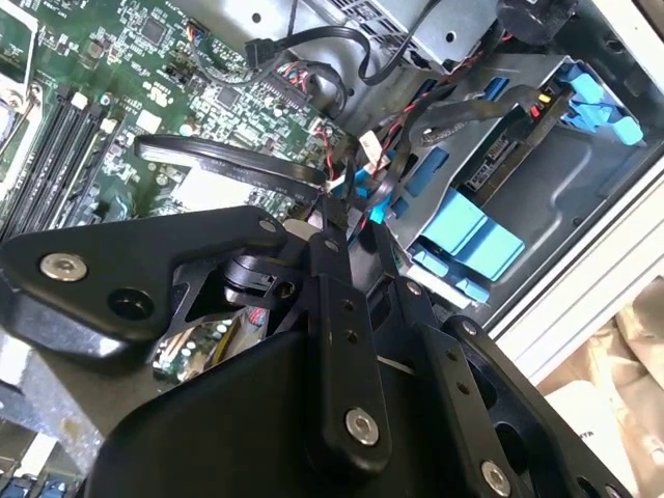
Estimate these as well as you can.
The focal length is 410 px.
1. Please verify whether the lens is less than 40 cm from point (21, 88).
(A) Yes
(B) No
(A)
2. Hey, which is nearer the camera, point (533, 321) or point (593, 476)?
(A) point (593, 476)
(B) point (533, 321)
(A)
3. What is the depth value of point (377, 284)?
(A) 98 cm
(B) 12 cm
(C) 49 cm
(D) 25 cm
(B)
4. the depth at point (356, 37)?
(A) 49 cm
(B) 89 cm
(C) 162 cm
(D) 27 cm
(D)
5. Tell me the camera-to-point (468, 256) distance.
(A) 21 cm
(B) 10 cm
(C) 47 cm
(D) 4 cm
(A)
